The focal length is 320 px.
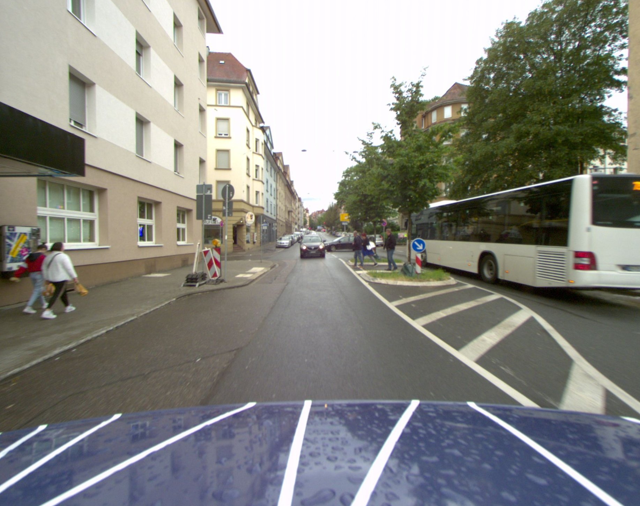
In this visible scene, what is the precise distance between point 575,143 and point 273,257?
68.7 ft

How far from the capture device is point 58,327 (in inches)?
245

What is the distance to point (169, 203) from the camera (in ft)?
49.9

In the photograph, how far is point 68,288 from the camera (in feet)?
21.3

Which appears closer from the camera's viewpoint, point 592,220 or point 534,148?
point 592,220

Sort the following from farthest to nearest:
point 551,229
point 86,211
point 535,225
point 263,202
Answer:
1. point 263,202
2. point 86,211
3. point 535,225
4. point 551,229

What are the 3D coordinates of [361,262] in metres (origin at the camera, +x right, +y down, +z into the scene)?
(1.85, 0.43, 14.62)

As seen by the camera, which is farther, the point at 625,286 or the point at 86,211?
the point at 86,211

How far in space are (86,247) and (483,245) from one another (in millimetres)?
13036

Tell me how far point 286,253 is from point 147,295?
21.5m

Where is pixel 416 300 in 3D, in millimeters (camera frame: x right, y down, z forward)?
(2373, 1175, 8057)

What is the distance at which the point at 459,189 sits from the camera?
24.2 m

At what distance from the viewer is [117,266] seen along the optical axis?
11315 millimetres

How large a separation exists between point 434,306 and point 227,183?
2785cm

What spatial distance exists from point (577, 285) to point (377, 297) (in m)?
4.36

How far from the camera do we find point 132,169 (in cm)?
1201

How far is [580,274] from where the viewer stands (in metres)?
7.05

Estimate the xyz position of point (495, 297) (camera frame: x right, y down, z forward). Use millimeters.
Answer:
(4853, 1212, 9091)

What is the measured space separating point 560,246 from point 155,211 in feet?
49.3

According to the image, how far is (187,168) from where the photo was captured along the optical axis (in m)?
17.2

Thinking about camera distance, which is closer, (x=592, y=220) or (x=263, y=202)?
(x=592, y=220)

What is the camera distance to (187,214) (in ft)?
59.9

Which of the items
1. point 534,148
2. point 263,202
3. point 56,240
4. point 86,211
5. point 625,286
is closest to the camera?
point 625,286
